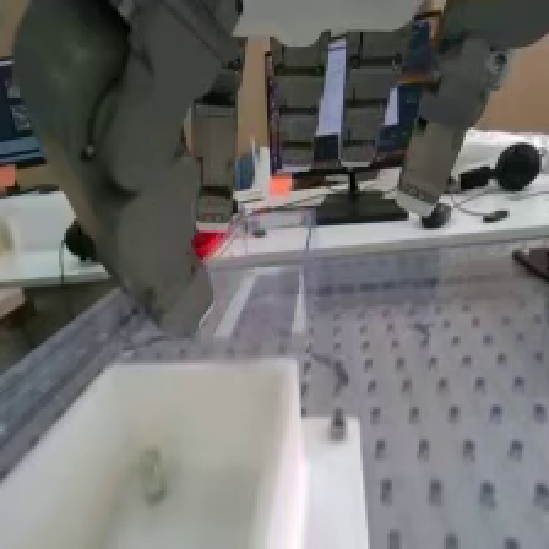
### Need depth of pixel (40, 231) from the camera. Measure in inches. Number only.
39.4

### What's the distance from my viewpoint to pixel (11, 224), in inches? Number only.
39.1

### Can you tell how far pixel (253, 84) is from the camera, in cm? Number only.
215.2

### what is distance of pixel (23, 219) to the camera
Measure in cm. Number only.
99.4

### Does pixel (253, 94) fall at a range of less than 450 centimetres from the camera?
yes

